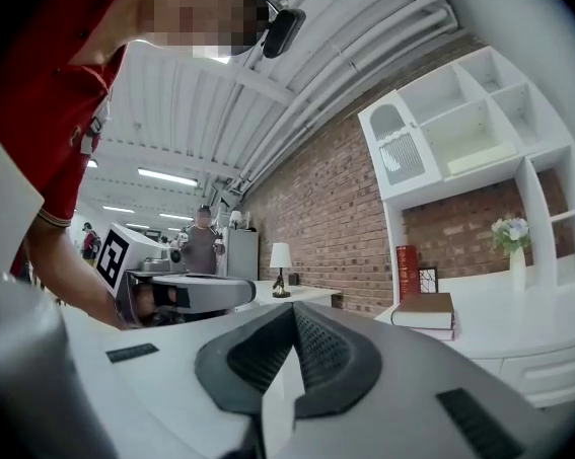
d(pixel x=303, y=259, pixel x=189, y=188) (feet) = 13.0
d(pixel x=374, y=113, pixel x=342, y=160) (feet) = 2.0
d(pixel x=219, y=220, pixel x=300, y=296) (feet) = 7.6
